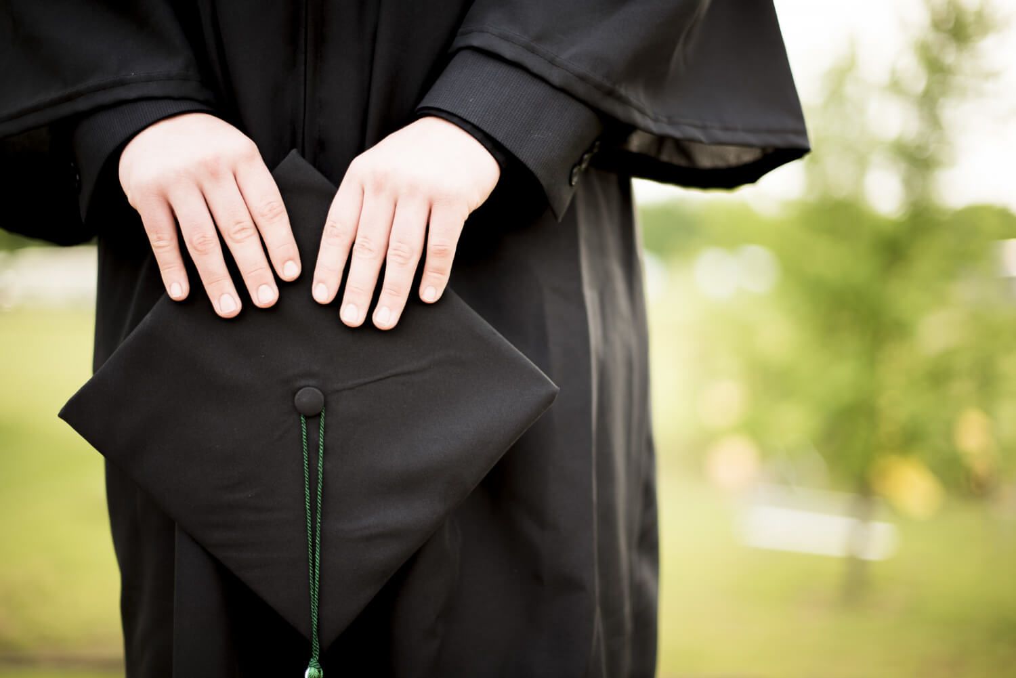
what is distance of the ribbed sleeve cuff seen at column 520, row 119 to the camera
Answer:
638 millimetres.
